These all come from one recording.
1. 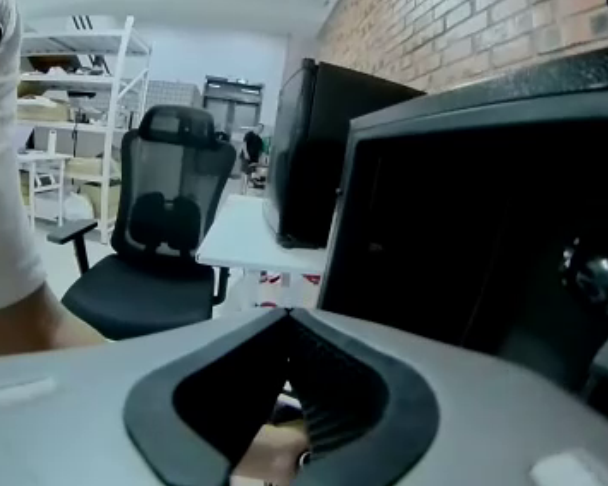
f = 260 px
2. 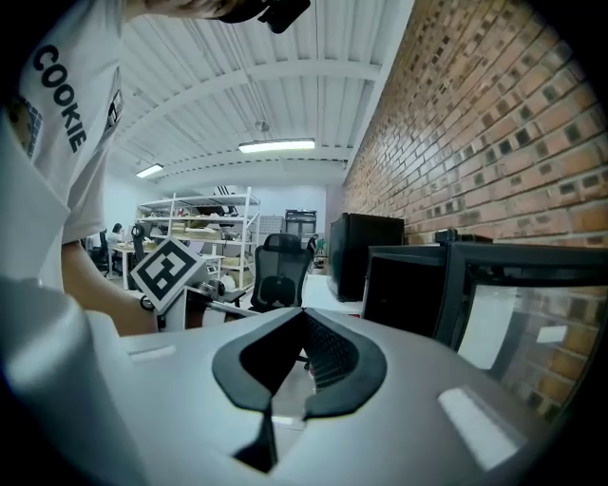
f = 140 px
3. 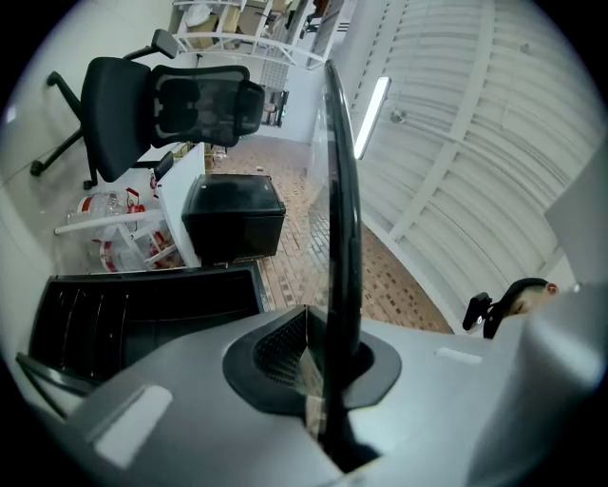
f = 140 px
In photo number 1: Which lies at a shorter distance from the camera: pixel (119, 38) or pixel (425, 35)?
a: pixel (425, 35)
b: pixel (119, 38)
a
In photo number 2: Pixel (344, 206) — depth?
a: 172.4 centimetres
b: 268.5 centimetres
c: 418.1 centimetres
b
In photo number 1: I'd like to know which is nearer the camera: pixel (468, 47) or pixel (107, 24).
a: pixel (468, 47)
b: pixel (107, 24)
a
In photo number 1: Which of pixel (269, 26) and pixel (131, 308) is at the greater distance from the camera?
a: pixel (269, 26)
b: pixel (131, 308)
a
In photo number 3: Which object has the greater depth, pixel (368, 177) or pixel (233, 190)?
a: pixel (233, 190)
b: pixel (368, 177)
b
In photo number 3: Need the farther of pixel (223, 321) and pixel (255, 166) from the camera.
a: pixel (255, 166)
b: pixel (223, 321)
a
